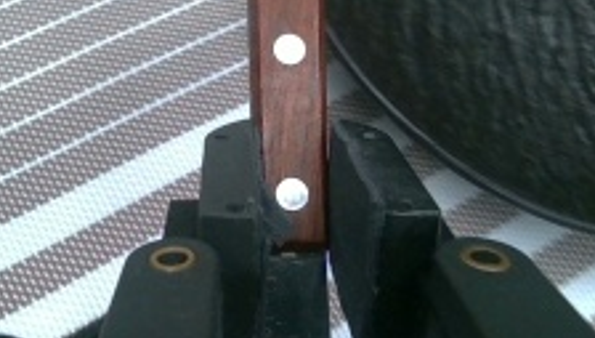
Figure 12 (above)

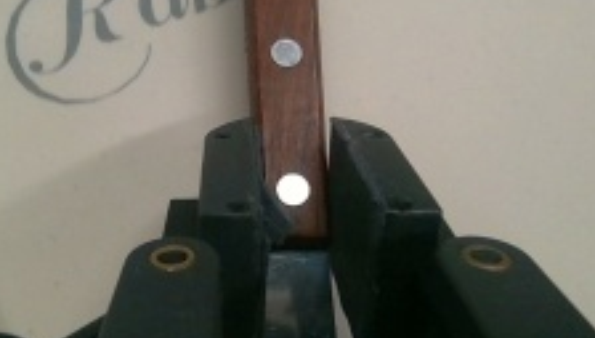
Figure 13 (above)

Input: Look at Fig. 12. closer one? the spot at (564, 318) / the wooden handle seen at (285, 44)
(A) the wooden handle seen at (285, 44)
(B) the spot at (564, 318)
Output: (B) the spot at (564, 318)
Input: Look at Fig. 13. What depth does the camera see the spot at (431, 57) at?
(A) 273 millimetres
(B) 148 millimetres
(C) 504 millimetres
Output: (B) 148 millimetres
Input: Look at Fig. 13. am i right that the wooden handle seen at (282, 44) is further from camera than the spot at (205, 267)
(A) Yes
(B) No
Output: (A) Yes
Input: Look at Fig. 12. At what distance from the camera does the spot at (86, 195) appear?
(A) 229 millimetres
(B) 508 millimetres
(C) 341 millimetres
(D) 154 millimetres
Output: (D) 154 millimetres
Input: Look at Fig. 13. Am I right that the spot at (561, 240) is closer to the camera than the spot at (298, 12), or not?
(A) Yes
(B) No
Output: (B) No
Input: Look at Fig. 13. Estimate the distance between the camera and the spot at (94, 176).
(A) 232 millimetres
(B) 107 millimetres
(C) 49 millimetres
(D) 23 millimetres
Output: (B) 107 millimetres
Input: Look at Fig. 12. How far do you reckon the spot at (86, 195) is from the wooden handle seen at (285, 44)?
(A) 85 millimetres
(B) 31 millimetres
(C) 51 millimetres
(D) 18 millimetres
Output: (A) 85 millimetres
